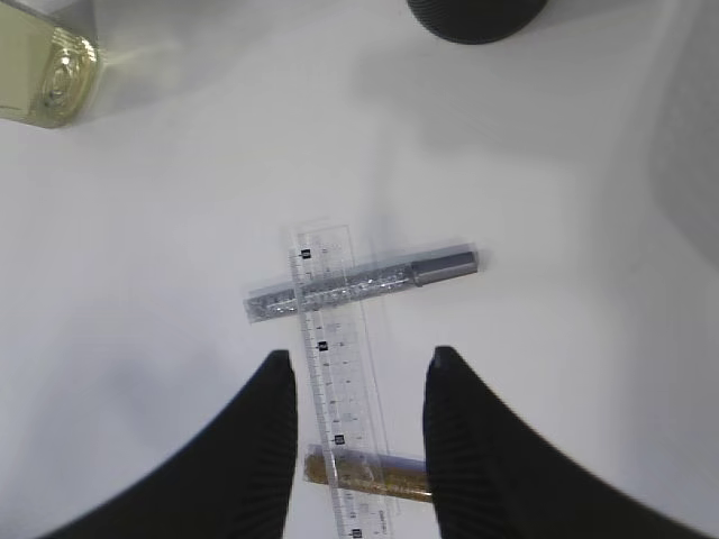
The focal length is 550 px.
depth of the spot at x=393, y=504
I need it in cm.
Around 30.6 centimetres

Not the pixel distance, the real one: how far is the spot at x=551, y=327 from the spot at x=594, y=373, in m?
Around 0.031 metres

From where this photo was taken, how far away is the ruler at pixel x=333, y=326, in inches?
Around 12.2 inches

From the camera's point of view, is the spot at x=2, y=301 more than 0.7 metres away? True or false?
False

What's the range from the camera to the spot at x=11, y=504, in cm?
Around 36.5 centimetres

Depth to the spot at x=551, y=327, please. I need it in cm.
Around 28.3 centimetres

